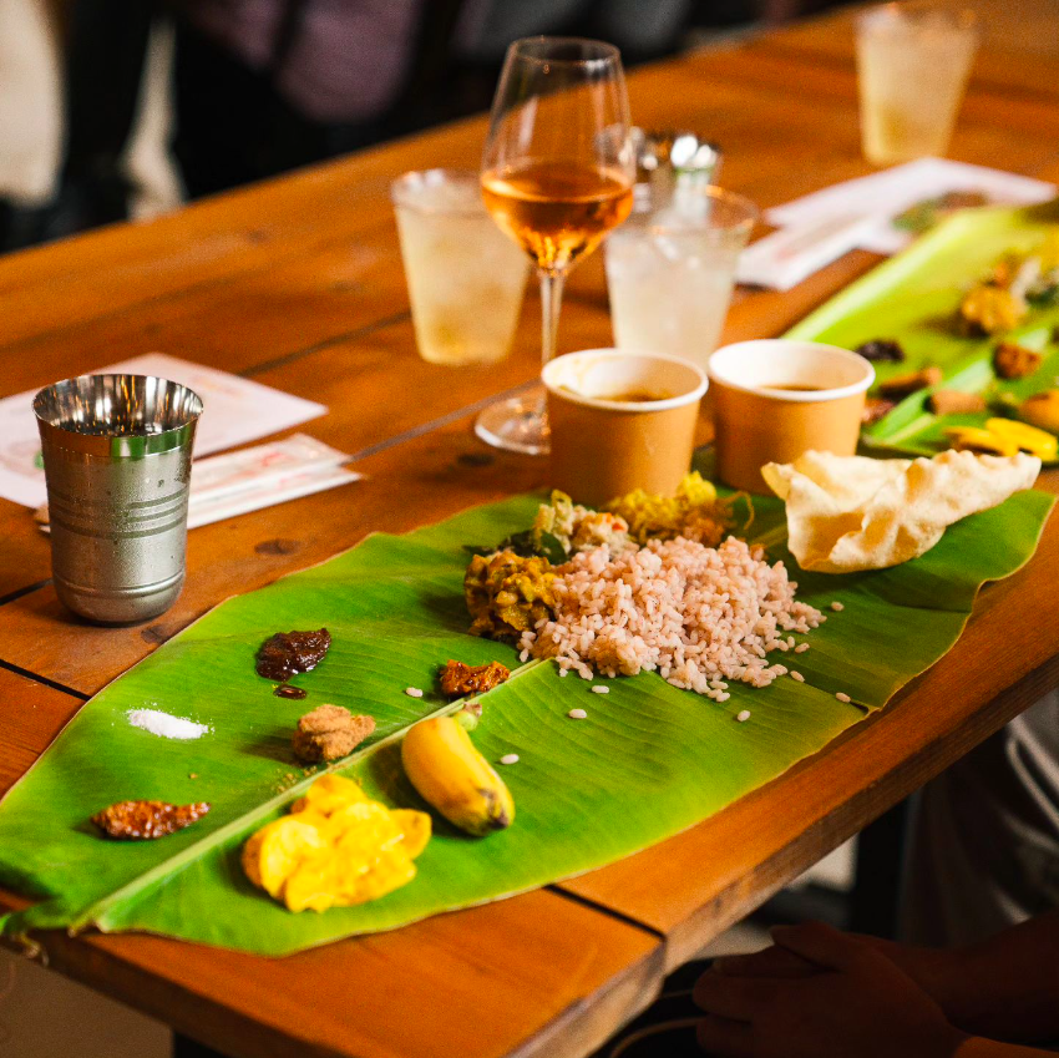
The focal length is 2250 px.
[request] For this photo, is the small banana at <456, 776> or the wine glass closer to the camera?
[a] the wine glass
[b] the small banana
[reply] b
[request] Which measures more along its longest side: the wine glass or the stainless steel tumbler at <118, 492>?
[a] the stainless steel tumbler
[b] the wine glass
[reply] b
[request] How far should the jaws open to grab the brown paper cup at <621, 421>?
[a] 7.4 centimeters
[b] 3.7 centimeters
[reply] a
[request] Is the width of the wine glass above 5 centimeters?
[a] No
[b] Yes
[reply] b
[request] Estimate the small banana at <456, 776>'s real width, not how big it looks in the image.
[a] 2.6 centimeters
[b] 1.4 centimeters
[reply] a
